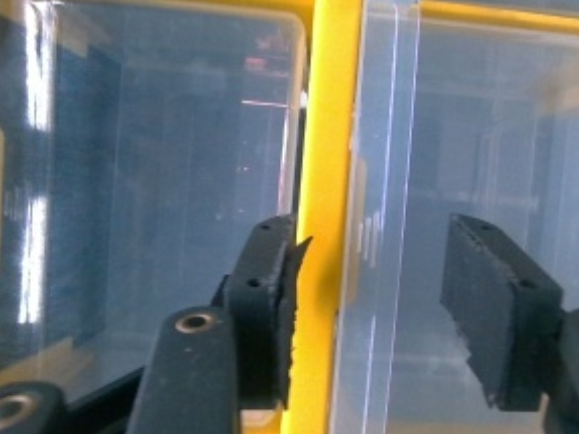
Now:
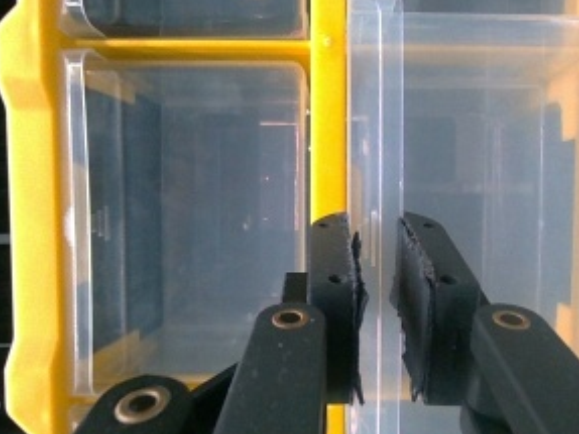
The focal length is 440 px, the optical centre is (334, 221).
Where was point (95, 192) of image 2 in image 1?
[9, 161]
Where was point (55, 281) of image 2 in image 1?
out of view
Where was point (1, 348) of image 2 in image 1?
out of view
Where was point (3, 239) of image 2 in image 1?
out of view
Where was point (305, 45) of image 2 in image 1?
out of view
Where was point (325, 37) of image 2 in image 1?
out of view
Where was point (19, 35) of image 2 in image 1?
out of view
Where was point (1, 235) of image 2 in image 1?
out of view
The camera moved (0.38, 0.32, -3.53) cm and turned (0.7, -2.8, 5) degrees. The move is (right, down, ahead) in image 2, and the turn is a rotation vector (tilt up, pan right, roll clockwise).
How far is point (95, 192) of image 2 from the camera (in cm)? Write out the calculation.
In image 1: (9, 161)
Lens distortion: small
Corrected for the turn = (9, 161) rotated by (-0.7, 2.8, -5) degrees = (38, 195)
Shift in x = 38 − 95 = -57 px
Pixels from centre = 38 − 334 = -296 px
Depth = (focal length × move right − pixels from centre × move ahead) ÷ shift = (440 × 0.38 − (-296) × (-3.53)) ÷ (-57) = (167.2 − 1044.88) ÷ (-57) = -877.68 ÷ (-57) = 15.4 cm
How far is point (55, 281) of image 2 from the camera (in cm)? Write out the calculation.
In image 1: out of view, so can't triangulate
Depth by eye ≈ 14.5 cm
